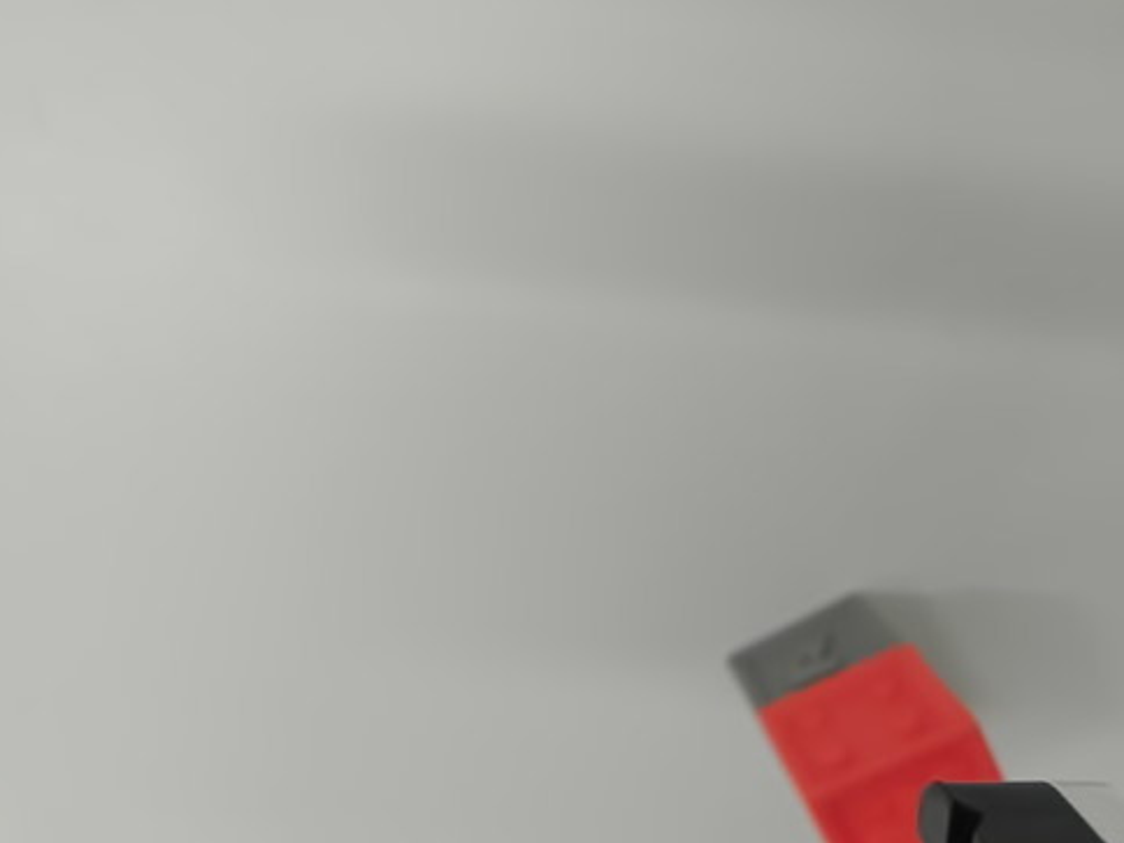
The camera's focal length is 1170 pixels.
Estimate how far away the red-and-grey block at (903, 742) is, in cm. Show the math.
True size ≈ 5.5 cm
Edges: (801, 797), (967, 708)
Size in the image = √((967 - 801)² + (797 - 708)²) = 188 px
Distance = focal length · true size / size in the image = 1170 · 5.5 / 188 = 34.2 cm
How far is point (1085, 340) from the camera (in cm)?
41.6
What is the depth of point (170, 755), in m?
0.461
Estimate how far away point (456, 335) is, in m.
0.416
